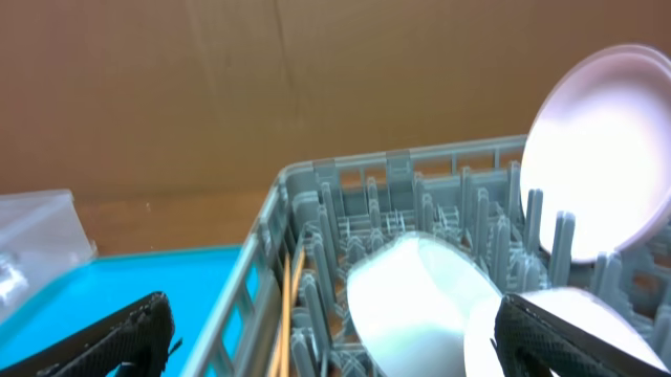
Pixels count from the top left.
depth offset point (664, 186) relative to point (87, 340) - 17.3 cm.
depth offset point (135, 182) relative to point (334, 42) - 18.0 cm.
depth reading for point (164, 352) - 9.2 cm.
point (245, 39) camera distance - 54.5 cm.
